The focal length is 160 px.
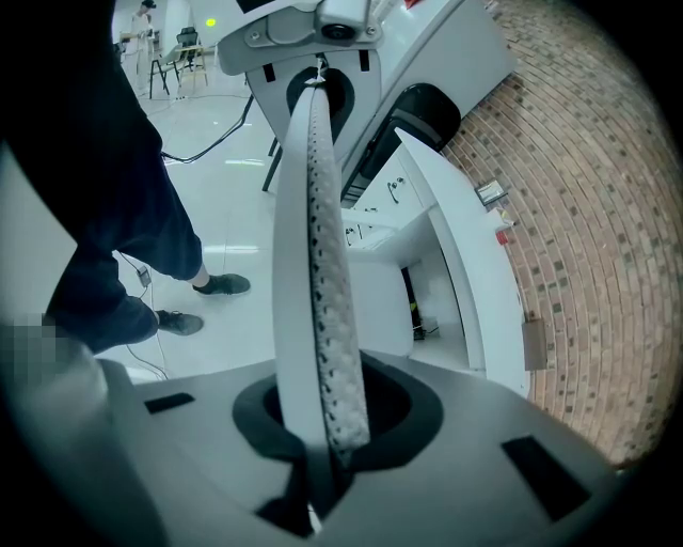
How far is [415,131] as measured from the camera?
2.152 feet

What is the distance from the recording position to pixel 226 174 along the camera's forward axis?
2.903 ft

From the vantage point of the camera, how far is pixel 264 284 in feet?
2.586

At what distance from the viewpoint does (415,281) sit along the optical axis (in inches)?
41.61

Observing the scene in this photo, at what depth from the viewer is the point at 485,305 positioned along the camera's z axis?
30.9cm

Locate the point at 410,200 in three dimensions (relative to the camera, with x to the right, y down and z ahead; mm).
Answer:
(249, -251, 517)

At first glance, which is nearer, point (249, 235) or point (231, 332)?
point (231, 332)

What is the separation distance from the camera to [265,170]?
3.354 feet

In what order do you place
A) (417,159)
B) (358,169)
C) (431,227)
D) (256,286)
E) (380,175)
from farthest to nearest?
(358,169) → (256,286) → (380,175) → (431,227) → (417,159)

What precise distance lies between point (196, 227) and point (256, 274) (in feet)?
1.514

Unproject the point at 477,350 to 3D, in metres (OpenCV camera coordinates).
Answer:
(0.349, 0.202, 0.309)

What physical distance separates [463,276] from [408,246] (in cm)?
40.2

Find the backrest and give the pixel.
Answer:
[313,256]

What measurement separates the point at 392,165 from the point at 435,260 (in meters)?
0.575

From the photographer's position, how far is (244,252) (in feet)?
2.610

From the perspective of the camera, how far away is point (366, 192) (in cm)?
75.8

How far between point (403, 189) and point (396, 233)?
16.9 cm

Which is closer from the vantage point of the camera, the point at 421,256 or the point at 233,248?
the point at 233,248
